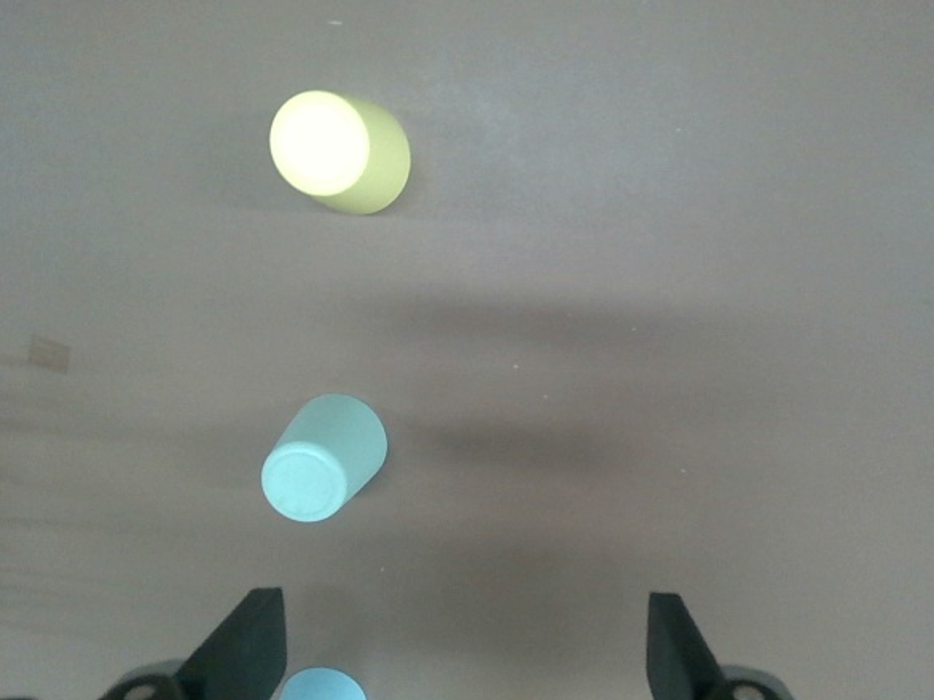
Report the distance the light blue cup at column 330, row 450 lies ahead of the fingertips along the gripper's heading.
The axial distance from the jaws to the light blue cup at column 330, row 450 is 0.233 metres.
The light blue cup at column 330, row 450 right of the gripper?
no
